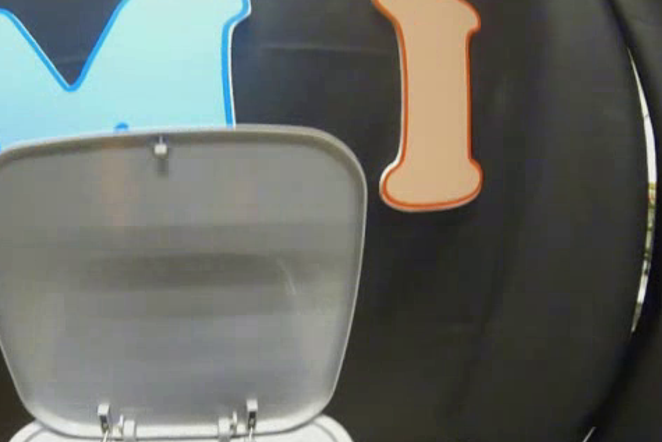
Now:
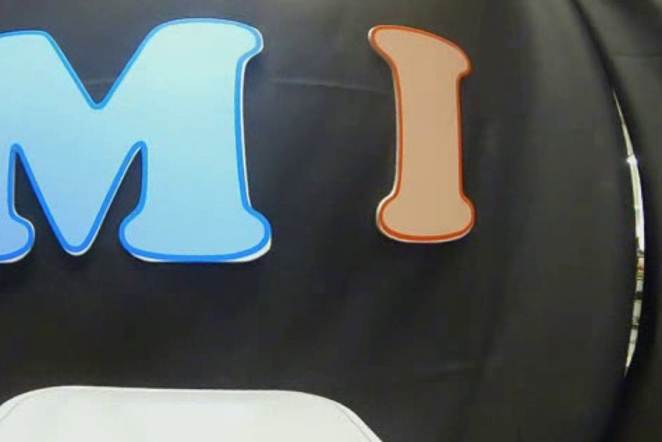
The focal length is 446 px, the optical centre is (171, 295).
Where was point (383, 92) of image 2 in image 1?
[386, 54]
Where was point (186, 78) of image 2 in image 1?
[166, 49]
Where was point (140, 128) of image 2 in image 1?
[119, 108]
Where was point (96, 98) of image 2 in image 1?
[69, 78]
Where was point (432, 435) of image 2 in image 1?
[434, 398]
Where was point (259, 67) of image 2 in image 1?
[248, 33]
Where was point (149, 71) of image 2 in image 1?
[125, 44]
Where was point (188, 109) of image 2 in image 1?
[170, 84]
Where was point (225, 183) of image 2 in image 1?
hidden
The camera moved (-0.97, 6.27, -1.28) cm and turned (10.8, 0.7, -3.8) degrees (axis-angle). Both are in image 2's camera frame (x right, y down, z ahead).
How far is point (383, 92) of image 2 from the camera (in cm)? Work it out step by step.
Match in image 1: (386, 54)
Lens distortion: too large to triangulate
Depth ≈ 39.8 cm
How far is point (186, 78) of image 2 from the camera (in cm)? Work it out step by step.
Match in image 1: (166, 49)
Lens distortion: too large to triangulate
Depth ≈ 38.6 cm
